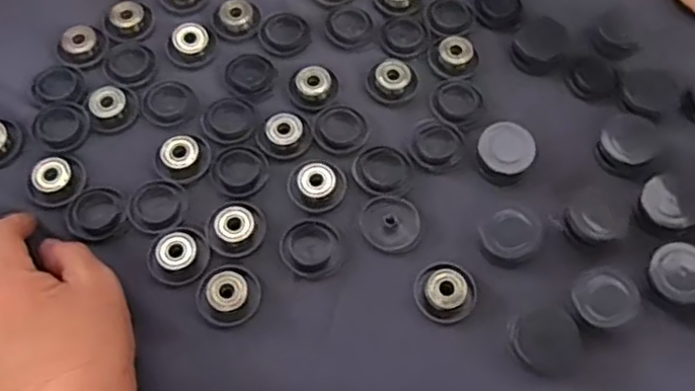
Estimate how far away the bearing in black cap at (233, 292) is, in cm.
38.4
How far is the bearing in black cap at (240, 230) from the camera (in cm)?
40.0
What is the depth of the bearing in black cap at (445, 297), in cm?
38.9
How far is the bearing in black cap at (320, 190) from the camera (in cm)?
41.5
